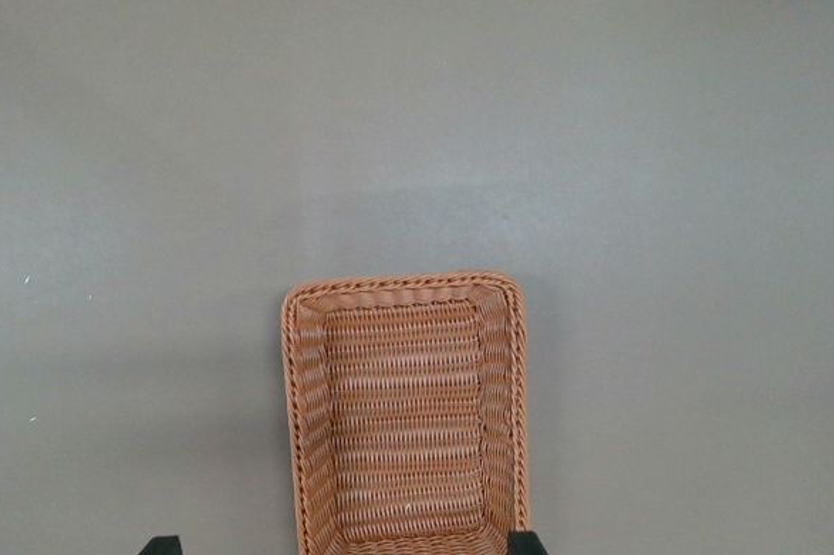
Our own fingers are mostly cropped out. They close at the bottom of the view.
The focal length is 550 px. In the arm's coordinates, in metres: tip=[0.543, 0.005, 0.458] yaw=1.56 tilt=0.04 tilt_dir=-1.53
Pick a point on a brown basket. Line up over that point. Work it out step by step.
Brown basket: at (405, 365)
Where the gripper would land: (387, 349)
Error right in the image ≈ 0.020 m
Error up in the image ≈ -0.019 m
Image right, in the arm's axes = (cos(yaw), sin(yaw)) = (cos(1.56), sin(1.56)) = (0.011, 1.000)
Image up, in the arm's axes = (-sin(yaw), cos(yaw)) = (-1.000, 0.011)
Move = error right * image right + error up * image up = 0.020 * (0.011, 1.000) + (-0.019) * (-1.000, 0.011) = (0.019, 0.020) m
Goal = tip + move = (0.543, 0.005) + (0.019, 0.020) = (0.562, 0.025) m
Distance to move = sqrt(0.019^2 + 0.020^2) = 0.028 m
Lined up before the move (within 0.02 m)? 0.028 >= 0.02, so no
